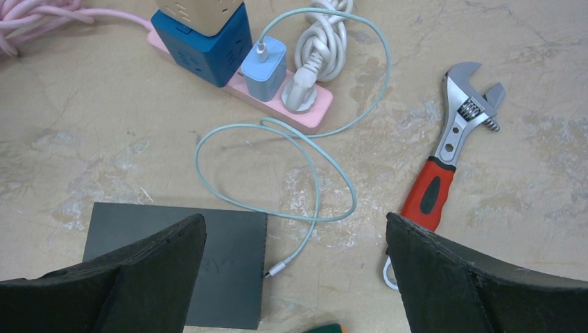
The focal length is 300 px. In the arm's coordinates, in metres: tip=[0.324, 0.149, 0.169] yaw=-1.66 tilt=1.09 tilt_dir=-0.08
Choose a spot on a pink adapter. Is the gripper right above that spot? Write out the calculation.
Pink adapter: at (305, 121)
Spot straight below the gripper: (300, 239)
Gap right in the picture ≈ 0.005 m
Gap up in the picture ≈ 0.109 m
Picture right, in the arm's axes = (cos(yaw), sin(yaw)) = (cos(-1.66), sin(-1.66)) = (-0.089, -0.996)
Picture up, in the arm's axes = (-sin(yaw), cos(yaw)) = (0.996, -0.089)
Move = gap right × picture right + gap up × picture up = 0.005 × (-0.089, -0.996) + 0.109 × (0.996, -0.089) = (0.108, -0.015) m
Goal = tip + move = (0.324, 0.149) + (0.108, -0.015) = (0.432, 0.134) m
Length of the move = √(0.108² + (-0.015)²) = 0.109 m
Lined up (within 0.02 m)? 0.109 ≥ 0.02, so no
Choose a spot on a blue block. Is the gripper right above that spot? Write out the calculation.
Blue block: at (264, 74)
Spot straight below the gripper: (300, 239)
Gap right in the picture ≈ -0.029 m
Gap up in the picture ≈ 0.133 m
Picture right, in the arm's axes = (cos(yaw), sin(yaw)) = (cos(-1.66), sin(-1.66)) = (-0.089, -0.996)
Picture up, in the arm's axes = (-sin(yaw), cos(yaw)) = (0.996, -0.089)
Move = gap right × picture right + gap up × picture up = -0.029 × (-0.089, -0.996) + 0.133 × (0.996, -0.089) = (0.135, 0.017) m
Goal = tip + move = (0.324, 0.149) + (0.135, 0.017) = (0.459, 0.166) m
Length of the move = √(0.135² + 0.017²) = 0.136 m
Lined up (within 0.02 m)? 0.136 ≥ 0.02, so no
